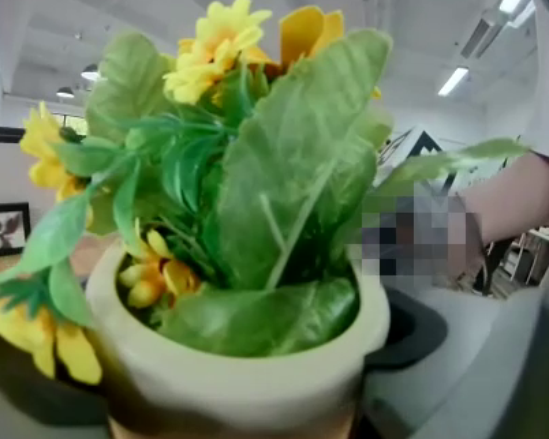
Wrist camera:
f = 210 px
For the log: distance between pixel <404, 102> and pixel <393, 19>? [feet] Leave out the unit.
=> 8.0
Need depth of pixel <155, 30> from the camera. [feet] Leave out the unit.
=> 8.3
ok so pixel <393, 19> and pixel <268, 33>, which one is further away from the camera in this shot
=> pixel <268, 33>
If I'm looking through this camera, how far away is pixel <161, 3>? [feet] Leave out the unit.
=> 6.2
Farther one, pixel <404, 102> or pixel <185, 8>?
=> pixel <404, 102>
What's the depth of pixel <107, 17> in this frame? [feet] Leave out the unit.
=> 5.7
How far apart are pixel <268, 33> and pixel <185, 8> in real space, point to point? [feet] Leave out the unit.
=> 5.7
